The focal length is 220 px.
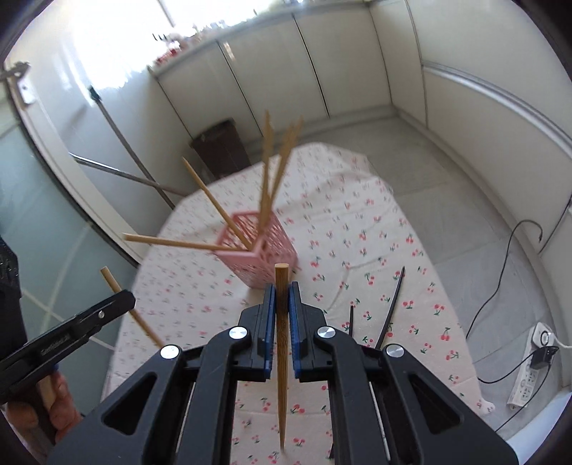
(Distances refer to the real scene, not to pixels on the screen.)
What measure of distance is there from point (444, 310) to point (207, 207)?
548 millimetres

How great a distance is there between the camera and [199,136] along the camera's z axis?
1058 millimetres

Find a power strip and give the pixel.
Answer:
[532, 372]

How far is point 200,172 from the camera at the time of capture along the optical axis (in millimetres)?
1171

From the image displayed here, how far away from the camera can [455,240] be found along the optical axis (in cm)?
50.7

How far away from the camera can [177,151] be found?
3.310 feet

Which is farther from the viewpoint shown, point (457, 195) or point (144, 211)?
point (144, 211)

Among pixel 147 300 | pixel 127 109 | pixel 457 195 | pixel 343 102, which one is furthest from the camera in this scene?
pixel 343 102

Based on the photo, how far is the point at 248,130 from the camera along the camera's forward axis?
116.9 cm

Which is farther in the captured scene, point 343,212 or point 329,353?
point 343,212

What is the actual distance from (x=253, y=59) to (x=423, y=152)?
944 millimetres

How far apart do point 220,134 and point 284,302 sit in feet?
3.253

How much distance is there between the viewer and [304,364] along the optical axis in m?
0.062

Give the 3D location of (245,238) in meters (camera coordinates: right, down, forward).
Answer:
(-0.052, 0.002, 0.311)

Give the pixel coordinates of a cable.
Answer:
(500, 278)

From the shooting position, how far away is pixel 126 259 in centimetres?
50.9

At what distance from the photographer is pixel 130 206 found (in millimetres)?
654

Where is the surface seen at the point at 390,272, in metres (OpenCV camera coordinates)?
(0.149, 0.050, 0.276)

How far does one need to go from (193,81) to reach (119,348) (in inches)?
48.36
